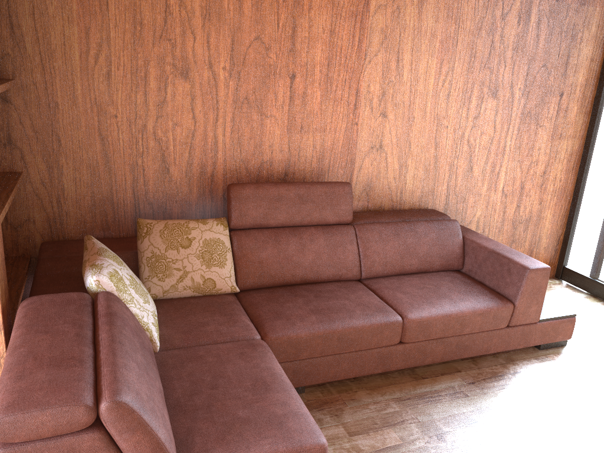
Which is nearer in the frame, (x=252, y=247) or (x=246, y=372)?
(x=246, y=372)

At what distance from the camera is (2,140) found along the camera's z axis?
216 centimetres

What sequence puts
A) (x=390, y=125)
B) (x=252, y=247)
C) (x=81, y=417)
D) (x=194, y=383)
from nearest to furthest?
1. (x=81, y=417)
2. (x=194, y=383)
3. (x=252, y=247)
4. (x=390, y=125)

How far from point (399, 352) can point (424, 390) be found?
0.62ft

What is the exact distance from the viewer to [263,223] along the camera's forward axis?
245 centimetres

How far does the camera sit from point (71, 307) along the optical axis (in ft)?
5.10

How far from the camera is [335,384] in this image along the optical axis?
2248mm

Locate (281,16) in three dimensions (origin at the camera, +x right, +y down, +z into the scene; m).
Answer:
(-0.14, -0.99, 2.44)

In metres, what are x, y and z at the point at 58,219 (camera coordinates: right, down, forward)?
(-1.13, -0.04, 2.34)

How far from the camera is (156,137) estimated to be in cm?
239

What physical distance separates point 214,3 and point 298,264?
1227mm

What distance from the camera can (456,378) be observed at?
2.36 meters

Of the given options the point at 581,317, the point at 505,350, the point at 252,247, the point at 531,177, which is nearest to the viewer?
the point at 252,247

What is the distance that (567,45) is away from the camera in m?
3.12

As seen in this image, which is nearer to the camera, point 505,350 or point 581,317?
point 505,350

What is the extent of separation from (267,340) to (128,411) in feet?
2.79

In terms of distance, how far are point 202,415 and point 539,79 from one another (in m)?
2.73

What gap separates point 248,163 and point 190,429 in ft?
4.74

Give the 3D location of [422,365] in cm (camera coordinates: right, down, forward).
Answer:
(52, 64, 244)

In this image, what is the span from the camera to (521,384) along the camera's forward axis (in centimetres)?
235

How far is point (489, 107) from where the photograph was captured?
3043 millimetres

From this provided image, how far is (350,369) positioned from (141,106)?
1.47 meters

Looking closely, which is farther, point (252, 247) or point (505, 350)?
point (505, 350)
